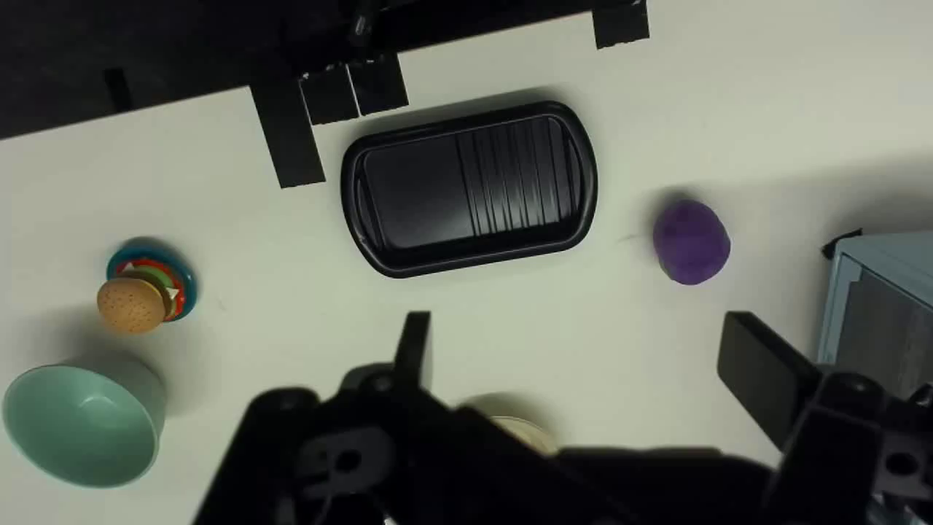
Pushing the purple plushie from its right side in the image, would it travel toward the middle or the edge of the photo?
the middle

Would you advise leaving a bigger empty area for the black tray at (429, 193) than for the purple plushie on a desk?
yes

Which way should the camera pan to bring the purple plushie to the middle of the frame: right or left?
right

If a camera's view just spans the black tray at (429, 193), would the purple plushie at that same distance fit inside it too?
yes

